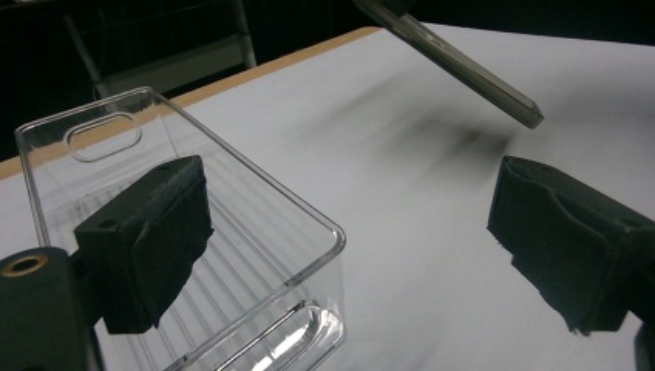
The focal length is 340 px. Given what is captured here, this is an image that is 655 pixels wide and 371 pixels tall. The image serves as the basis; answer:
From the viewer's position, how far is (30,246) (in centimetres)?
25.4

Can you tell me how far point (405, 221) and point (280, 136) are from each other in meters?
0.17

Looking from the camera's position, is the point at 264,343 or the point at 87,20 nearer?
the point at 264,343

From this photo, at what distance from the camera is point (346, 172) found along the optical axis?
0.965ft

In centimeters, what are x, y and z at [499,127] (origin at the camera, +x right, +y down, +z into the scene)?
(17.0, -5.8, 32.9)

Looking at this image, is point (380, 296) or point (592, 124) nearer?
point (380, 296)

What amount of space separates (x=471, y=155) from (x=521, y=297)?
144 millimetres

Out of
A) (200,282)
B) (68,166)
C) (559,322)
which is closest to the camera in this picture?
(559,322)

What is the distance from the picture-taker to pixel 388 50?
539mm

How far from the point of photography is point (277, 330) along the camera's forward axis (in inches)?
5.08

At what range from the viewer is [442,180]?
0.27 m

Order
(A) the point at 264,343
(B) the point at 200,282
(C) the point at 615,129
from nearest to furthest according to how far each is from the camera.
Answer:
(A) the point at 264,343 < (B) the point at 200,282 < (C) the point at 615,129

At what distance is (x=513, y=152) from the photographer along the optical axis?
0.30m

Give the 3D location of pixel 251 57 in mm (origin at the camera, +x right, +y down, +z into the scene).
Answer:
(-417, -702, 1835)

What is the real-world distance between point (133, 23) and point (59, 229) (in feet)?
6.08

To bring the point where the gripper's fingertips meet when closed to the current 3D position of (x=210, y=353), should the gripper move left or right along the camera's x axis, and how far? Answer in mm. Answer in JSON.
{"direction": "left", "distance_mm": 49}

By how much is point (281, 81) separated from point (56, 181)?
296 mm

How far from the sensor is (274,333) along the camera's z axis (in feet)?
0.42

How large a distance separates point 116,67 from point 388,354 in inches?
80.16

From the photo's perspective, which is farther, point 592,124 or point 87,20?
point 87,20

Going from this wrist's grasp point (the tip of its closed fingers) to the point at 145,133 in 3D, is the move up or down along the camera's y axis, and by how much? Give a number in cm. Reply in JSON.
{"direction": "up", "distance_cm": 4.7}

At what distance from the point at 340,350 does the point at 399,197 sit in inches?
5.03

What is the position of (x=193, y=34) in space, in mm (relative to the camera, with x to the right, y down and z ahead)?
(-786, -892, 1968)

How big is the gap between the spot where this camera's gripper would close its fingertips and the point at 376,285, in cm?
10.9

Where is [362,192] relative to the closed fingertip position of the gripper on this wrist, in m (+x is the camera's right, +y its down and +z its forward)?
(0.019, 0.003, 0.160)

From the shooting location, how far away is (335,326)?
6.41 inches

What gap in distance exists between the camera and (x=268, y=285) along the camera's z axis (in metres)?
0.21
